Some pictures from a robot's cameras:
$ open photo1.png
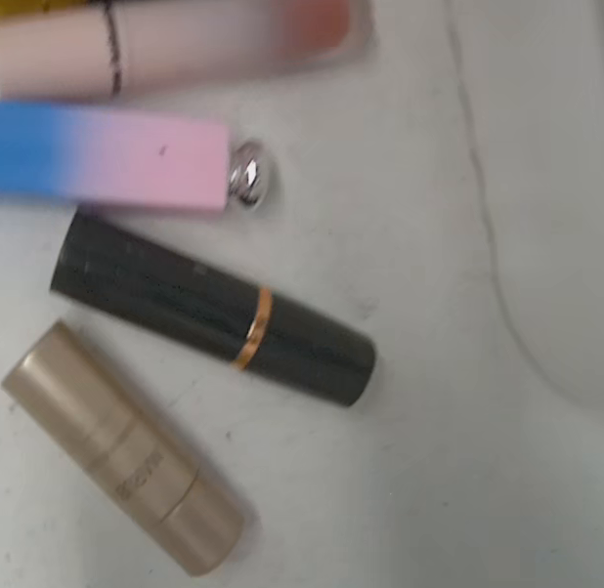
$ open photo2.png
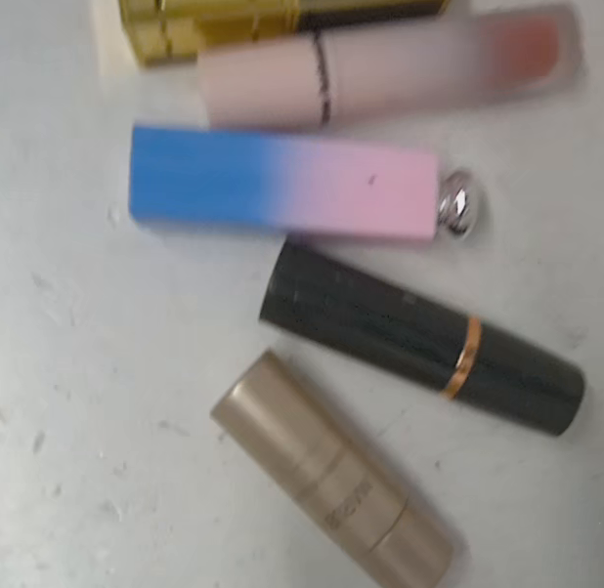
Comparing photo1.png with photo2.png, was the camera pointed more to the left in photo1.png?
no
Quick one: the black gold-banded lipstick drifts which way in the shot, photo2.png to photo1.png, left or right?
left
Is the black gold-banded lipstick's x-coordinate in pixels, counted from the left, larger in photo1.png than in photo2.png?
no
